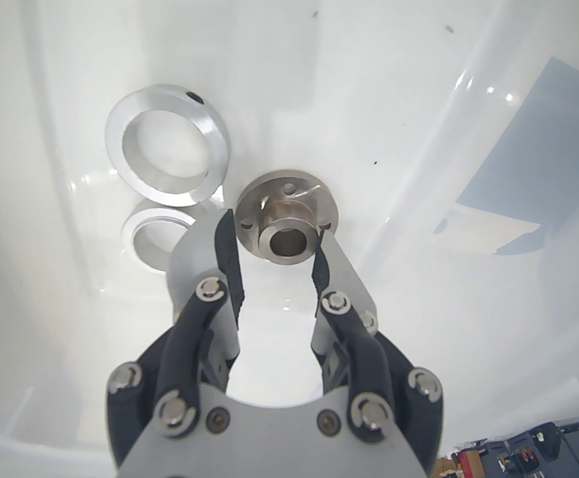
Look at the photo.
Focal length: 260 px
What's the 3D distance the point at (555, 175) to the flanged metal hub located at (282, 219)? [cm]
roughly 16.0 cm
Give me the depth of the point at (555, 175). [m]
roughly 0.147 m
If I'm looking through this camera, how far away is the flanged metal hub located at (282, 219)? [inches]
roughly 4.8 in
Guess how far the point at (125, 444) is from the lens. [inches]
roughly 2.2 in
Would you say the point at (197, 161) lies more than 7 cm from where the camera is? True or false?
true
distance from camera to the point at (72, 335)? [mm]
roughly 193 mm
